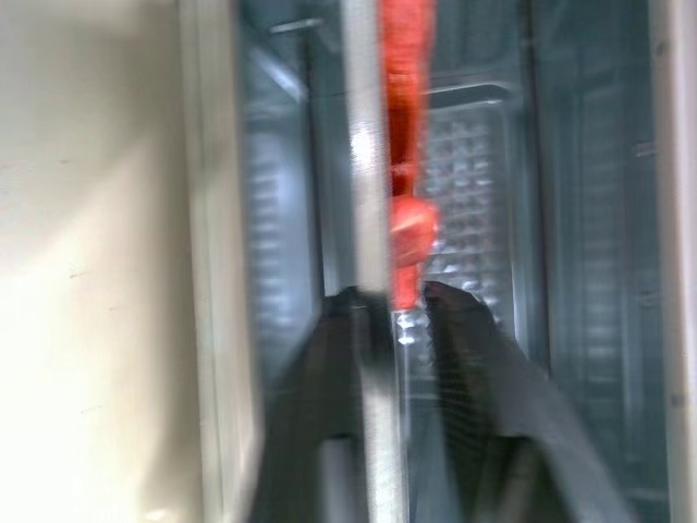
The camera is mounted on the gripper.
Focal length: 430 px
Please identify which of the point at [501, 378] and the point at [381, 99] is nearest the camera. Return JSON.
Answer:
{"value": "point at [501, 378]"}
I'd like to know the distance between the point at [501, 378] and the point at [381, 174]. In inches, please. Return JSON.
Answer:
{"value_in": 1.8}
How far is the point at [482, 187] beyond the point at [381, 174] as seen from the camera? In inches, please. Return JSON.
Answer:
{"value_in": 9.4}
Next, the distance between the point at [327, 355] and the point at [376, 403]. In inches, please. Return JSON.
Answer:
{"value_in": 0.7}
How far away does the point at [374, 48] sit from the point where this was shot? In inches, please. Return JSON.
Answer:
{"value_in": 3.6}
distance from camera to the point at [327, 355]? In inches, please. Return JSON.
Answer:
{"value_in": 2.8}
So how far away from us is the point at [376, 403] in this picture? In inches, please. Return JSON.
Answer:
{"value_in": 3.2}
